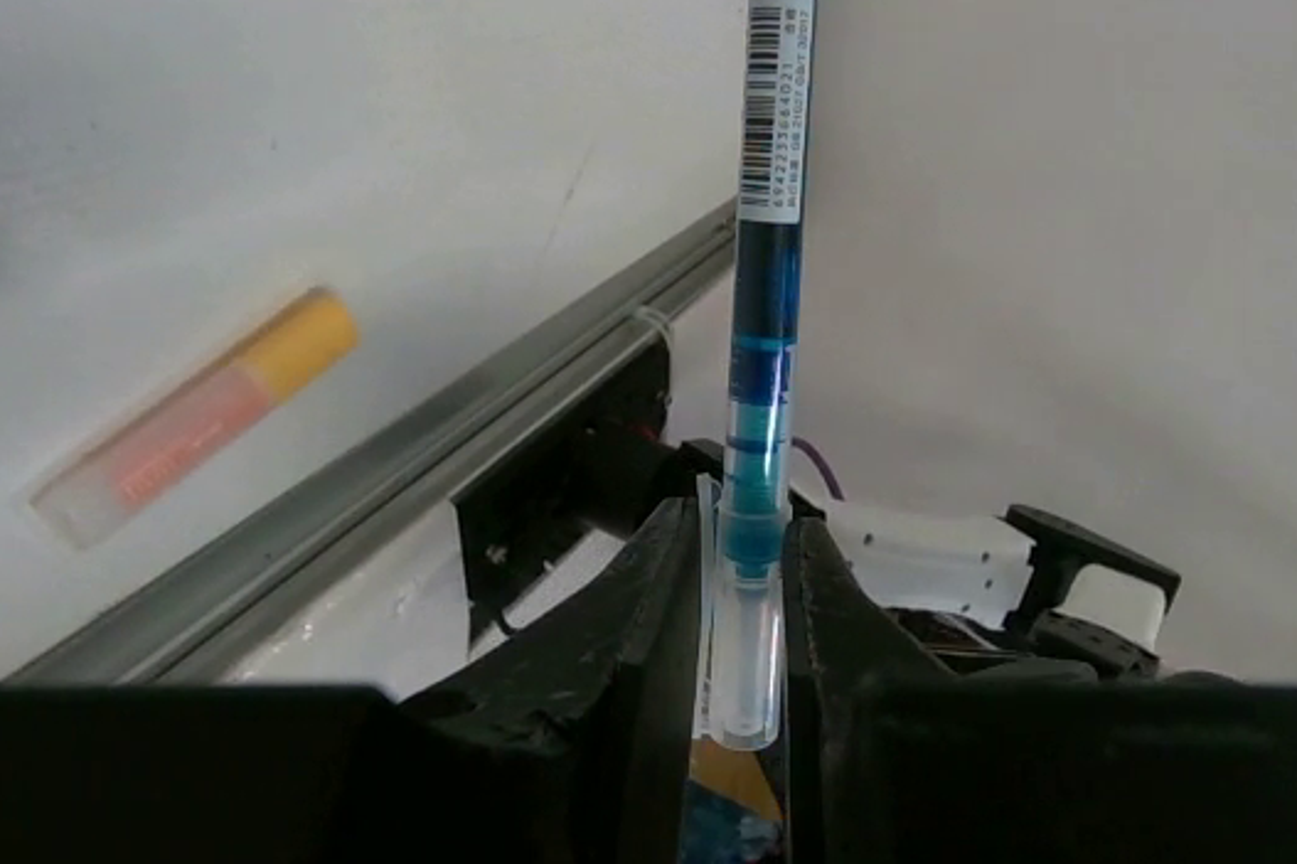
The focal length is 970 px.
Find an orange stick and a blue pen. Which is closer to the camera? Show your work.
Orange stick: at (205, 414), depth ≈ 32.1 cm
Blue pen: at (776, 136), depth ≈ 12.9 cm
Depths: 12.9 < 32.1
Closer: blue pen
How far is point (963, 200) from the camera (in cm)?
71.1
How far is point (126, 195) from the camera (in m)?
0.28
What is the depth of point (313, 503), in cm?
40.3
